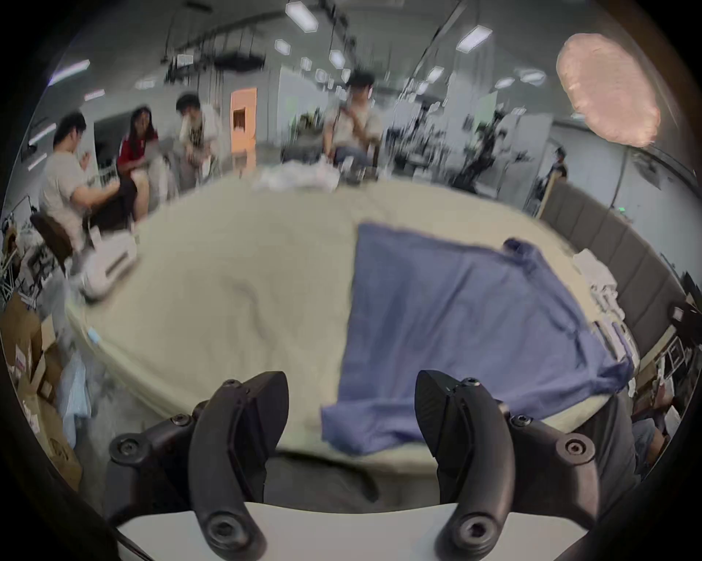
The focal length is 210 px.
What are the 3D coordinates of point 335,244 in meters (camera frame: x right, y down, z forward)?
(-0.032, -0.073, 0.407)

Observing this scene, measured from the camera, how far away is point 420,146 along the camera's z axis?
3.457 metres

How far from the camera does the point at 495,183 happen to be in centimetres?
295.4

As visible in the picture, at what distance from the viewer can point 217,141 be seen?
1.375m

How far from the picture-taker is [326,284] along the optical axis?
1.038ft

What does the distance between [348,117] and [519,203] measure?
2745mm

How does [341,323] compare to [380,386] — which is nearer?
[380,386]

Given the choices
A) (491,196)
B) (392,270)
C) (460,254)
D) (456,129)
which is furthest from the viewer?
(456,129)

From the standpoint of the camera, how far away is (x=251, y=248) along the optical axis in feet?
1.223

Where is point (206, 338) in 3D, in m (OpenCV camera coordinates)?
(-0.185, 0.074, 0.217)

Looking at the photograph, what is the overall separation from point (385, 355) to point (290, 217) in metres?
0.404

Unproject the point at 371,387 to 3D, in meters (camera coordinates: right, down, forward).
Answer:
(0.022, 0.115, 0.204)

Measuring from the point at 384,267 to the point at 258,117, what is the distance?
7657 mm

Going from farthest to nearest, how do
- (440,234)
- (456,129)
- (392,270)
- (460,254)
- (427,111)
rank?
1. (456,129)
2. (427,111)
3. (440,234)
4. (460,254)
5. (392,270)

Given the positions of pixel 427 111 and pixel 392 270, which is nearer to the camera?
pixel 392 270

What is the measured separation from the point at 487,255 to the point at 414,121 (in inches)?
165.15

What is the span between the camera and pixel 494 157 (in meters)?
1.965

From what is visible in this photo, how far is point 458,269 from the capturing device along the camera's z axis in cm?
38.4

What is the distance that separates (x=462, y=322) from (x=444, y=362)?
0.270 ft

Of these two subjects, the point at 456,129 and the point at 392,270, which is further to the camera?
the point at 456,129

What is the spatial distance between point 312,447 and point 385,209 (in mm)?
592

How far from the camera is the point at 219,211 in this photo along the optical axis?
1.657ft

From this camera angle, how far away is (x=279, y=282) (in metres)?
0.309
